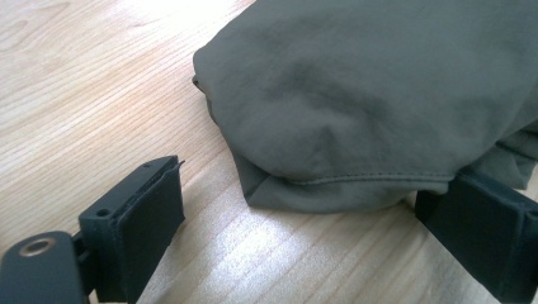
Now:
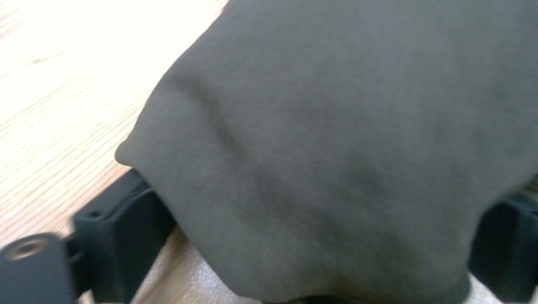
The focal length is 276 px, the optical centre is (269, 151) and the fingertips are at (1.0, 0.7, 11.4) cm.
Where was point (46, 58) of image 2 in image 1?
[143, 24]
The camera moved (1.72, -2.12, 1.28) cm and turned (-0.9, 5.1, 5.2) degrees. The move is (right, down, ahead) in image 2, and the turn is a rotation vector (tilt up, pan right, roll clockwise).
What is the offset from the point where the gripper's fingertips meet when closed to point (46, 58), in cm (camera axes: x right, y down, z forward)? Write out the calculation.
Same point in image 1: (143, 24)
Lens distortion: small
Without the rotation = (143, 24) rotated by (0.9, -5.1, -5.2) degrees = (99, 26)
Shift in x = 99 − 46 = 53 px
Pixels from centre = 99 − 269 = -170 px
Depth = (focal length × move right − pixels from centre × move ahead) ÷ shift = (276 × 1.72 − (-170) × 1.28) ÷ 53 = (474.72 − (-217.6)) ÷ 53 = 692.32 ÷ 53 = 13.1 cm
Right of the camera = (x − centre x) × depth ÷ focal length = (46 − 269) × 13.1 ÷ 276 = -10.6 cm
Down from the camera = (y − centre y) × depth ÷ focal length = (58 − 151) × 13.1 ÷ 276 = -4.4 cm
Offset = (right, down, depth) − fingertips = (-10.6, -4.4, 13.1) − (1.0, 0.7, 11.4) = (-11.6, -5.1, 1.7) cm
If I closed now, would that point be between the fingertips? no
